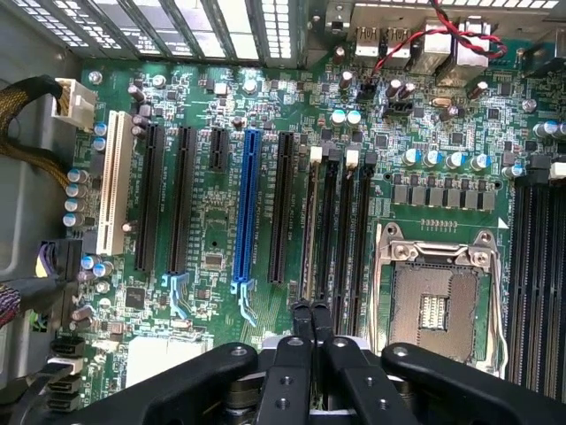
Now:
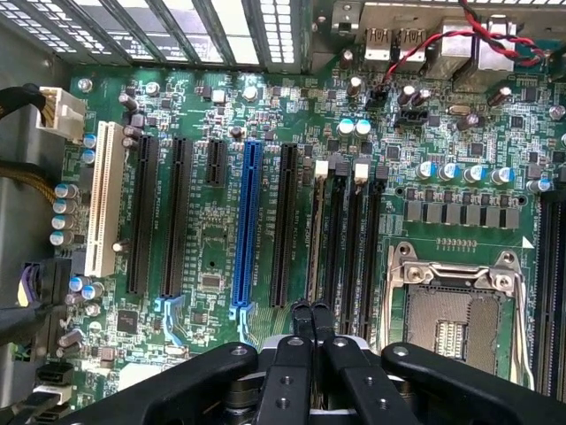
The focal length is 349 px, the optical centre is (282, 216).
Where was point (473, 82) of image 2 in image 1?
[453, 77]
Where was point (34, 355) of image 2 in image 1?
[49, 327]
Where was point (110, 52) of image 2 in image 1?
[120, 47]
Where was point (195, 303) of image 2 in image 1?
[199, 280]
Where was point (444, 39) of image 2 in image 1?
[426, 37]
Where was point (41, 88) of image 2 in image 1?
[56, 79]
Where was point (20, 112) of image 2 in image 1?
[37, 102]
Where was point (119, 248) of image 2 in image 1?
[128, 228]
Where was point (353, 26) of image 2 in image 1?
[344, 24]
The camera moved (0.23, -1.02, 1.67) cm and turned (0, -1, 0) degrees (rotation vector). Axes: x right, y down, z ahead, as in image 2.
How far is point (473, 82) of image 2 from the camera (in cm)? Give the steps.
Match in image 1: (453, 77)
Lens distortion: small
With the camera's turn undone = (453, 77) rotated by (0, 1, 0) degrees = (461, 76)
Shift in x = 461 - 473 = -12 px
Pixels from centre = 461 - 282 = 179 px
Depth = (focal length · move right - pixels from centre · move ahead) / shift = (349 · 0.23 - 179 · 1.67) / (-12) = (80.27 - 298.93) / (-12) = -218.66 / (-12) = 18.2 cm
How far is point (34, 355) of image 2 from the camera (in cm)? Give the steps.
Match in image 1: (49, 327)
Lens distortion: small
With the camera's turn undone = (49, 327) rotated by (0, 1, 0) degrees = (58, 326)
Shift in y = 326 - 355 = -29 px
Pixels from centre = 326 - 216 = 110 px
Depth = (focal length · move down - pixels from centre · move ahead) / shift = (349 · (-1.02) - 110 · 1.67) / (-29) = (-355.98 - 183.7) / (-29) = -539.68 / (-29) = 18.6 cm
